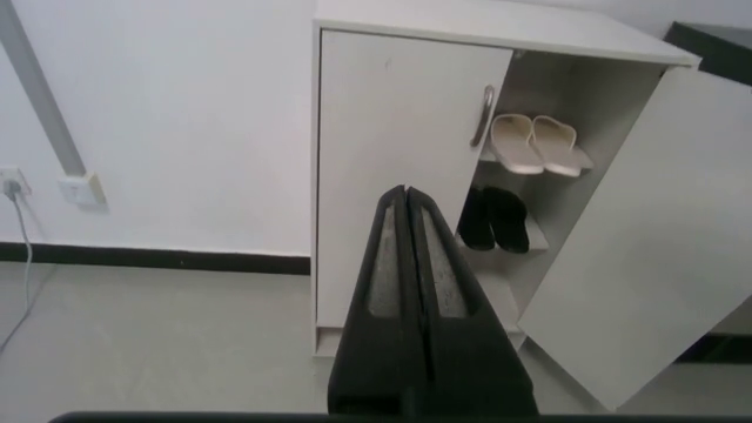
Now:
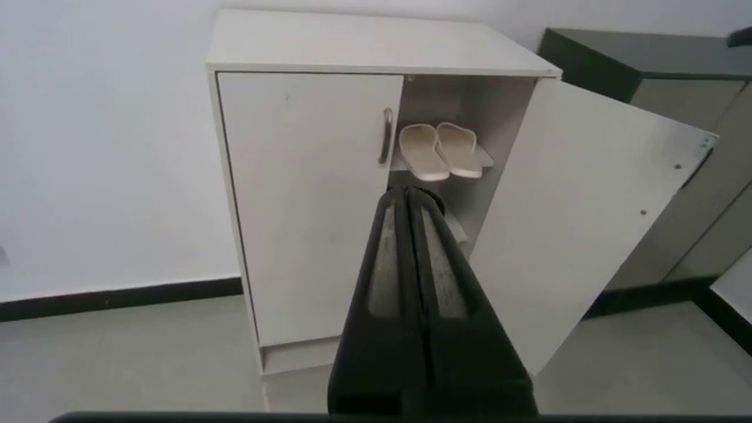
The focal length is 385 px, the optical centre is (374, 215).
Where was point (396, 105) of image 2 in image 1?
[499, 83]
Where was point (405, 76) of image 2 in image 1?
[515, 52]
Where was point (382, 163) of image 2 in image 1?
[474, 147]
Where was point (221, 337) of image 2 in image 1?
[279, 313]
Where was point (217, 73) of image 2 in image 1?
[322, 31]
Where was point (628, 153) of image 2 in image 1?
out of view
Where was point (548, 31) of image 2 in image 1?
[675, 25]
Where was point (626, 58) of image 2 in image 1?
out of view
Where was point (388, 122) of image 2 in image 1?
[487, 103]
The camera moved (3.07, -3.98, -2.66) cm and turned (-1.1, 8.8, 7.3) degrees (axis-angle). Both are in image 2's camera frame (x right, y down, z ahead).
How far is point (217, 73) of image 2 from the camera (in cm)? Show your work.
Same point in image 1: (322, 31)
Lens distortion: small
Without the rotation = (322, 31) rotated by (1.1, -8.8, -7.3) degrees = (234, 27)
Shift in y = 27 - 73 = -46 px
Pixels from centre = 27 - 215 = -188 px
Depth = (focal length * move down - pixels from centre * move ahead) / shift = (385 * (-3.98) - (-188) * (-2.66)) / (-46) = (-1532.3 - 500.08) / (-46) = -2032.38 / (-46) = 44.2 cm
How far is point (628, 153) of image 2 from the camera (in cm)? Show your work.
Same point in image 1: out of view, so can't triangulate
Depth by eye: about 52.4 cm
